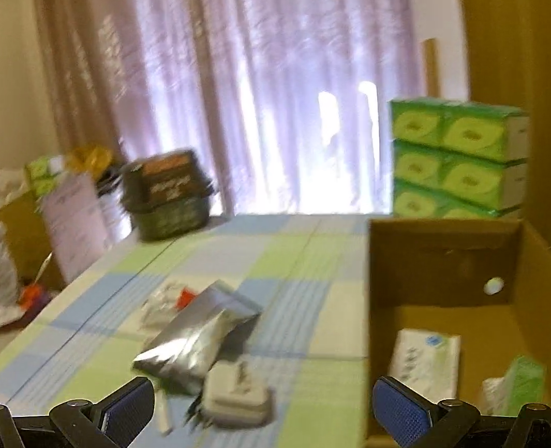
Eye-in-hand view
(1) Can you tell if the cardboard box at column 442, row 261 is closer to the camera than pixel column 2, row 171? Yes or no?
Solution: Yes.
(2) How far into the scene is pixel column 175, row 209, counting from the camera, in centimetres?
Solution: 79.6 cm.
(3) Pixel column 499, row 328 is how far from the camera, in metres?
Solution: 0.427 m.
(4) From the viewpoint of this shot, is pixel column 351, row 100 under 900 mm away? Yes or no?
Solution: No.
